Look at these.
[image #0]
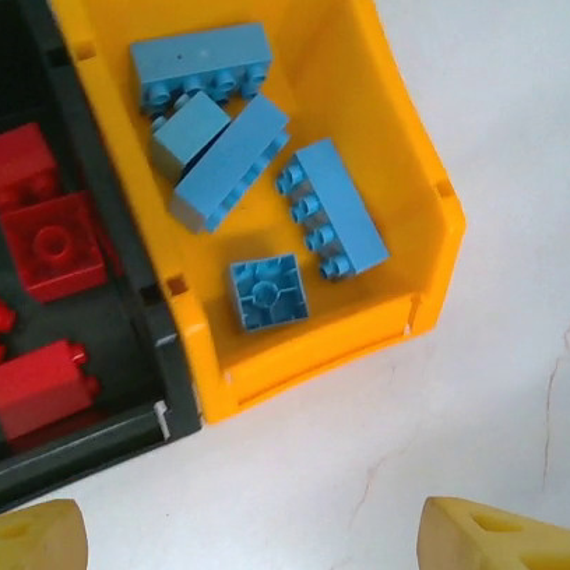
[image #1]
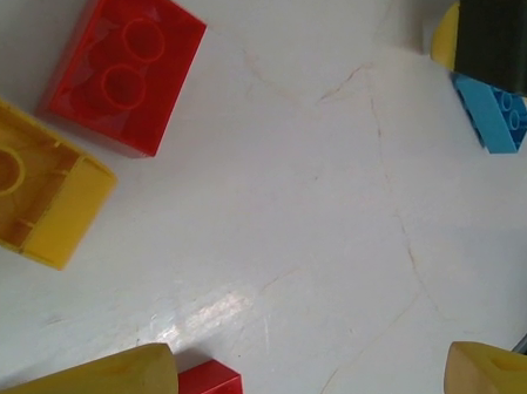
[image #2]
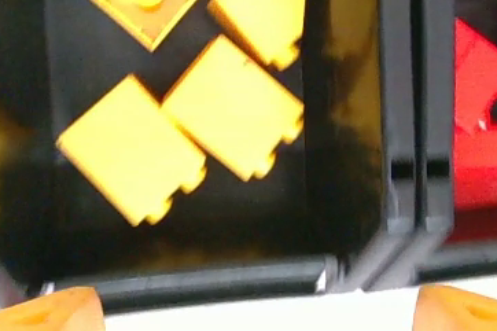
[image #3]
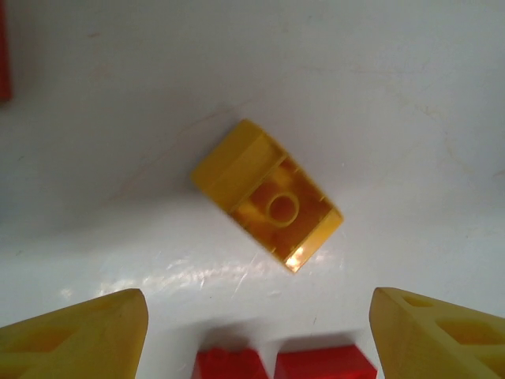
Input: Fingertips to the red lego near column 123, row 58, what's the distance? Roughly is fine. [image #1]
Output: approx. 102mm
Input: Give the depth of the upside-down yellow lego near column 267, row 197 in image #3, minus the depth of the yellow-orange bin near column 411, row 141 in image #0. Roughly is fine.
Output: -101mm
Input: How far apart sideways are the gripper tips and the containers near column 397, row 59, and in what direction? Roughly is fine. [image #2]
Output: 38mm to the right
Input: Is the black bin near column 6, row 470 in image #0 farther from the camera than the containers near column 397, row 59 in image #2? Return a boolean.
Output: true
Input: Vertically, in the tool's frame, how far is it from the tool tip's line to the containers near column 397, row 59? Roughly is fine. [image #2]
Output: 22mm up
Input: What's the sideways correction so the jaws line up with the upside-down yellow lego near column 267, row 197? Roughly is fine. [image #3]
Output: 3mm to the right
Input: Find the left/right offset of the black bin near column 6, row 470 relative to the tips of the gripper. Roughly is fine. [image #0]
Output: 91mm to the left
